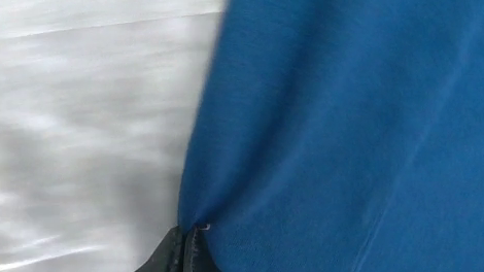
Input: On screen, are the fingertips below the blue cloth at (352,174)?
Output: Yes.
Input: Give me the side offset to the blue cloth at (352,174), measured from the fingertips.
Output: Right: 6cm.
